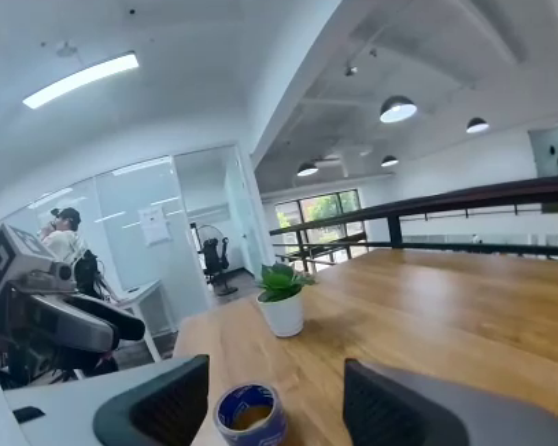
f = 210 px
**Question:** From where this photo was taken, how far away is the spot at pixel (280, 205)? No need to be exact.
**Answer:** roughly 5.84 meters

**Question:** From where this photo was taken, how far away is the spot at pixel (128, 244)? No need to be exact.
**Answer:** roughly 2.36 meters

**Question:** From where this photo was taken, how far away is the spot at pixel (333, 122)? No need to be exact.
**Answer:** roughly 5.21 meters

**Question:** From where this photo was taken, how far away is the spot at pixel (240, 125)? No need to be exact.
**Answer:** roughly 3.01 meters

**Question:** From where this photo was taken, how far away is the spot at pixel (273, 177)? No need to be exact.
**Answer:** roughly 5.49 meters

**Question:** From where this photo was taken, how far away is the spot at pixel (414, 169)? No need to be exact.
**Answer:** roughly 5.66 meters

